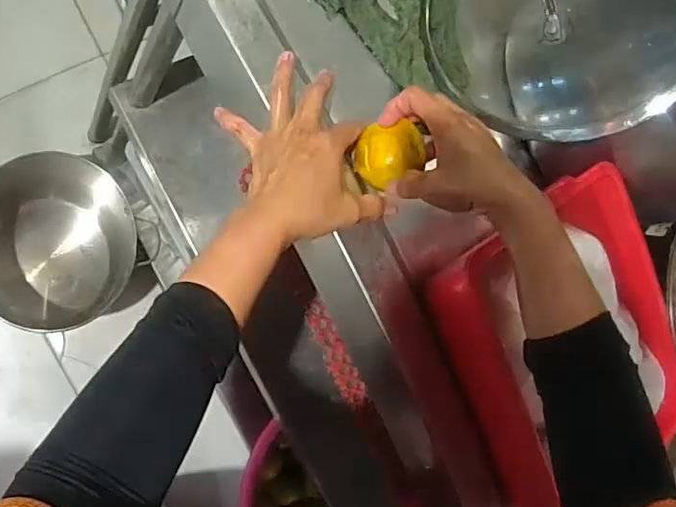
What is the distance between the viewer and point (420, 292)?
50.3 cm

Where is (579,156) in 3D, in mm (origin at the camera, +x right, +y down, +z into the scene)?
(254, -101, 571)

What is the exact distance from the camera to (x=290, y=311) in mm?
848

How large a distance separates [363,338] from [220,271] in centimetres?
17.4

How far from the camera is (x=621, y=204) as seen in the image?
52.4cm

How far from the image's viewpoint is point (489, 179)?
1.221 ft

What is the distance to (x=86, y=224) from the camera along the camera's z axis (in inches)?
44.44

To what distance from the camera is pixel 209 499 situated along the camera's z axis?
3.957ft

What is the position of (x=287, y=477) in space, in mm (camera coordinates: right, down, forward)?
(-80, 389, 971)

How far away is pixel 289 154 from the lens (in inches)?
16.72

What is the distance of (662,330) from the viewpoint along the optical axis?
54.0cm

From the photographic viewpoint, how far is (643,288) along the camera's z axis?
1.752ft

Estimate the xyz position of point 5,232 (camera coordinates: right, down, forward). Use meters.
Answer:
(-0.668, -0.046, 1.057)
